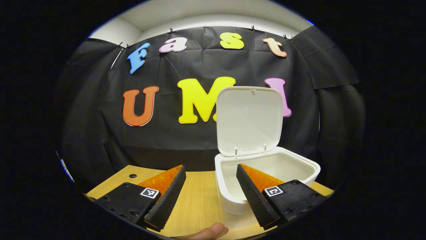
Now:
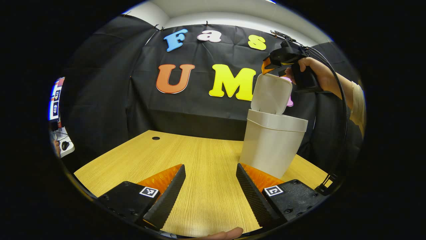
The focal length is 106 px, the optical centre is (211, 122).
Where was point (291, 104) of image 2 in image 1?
[288, 112]
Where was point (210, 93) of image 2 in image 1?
[180, 120]
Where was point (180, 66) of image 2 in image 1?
[143, 90]
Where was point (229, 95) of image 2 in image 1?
[205, 119]
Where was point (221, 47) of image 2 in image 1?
[187, 56]
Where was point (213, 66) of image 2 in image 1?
[179, 84]
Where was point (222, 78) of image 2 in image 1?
[191, 97]
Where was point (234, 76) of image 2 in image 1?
[207, 91]
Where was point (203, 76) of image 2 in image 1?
[170, 99]
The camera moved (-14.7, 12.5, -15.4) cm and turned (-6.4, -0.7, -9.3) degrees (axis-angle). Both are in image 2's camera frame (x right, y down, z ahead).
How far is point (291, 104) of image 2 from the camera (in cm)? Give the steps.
In image 1: (288, 112)
Lens distortion: too large to triangulate
Estimated depth ≈ 64.3 cm
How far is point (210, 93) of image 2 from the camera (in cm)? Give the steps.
In image 1: (180, 120)
Lens distortion: too large to triangulate
Estimated depth ≈ 71.1 cm
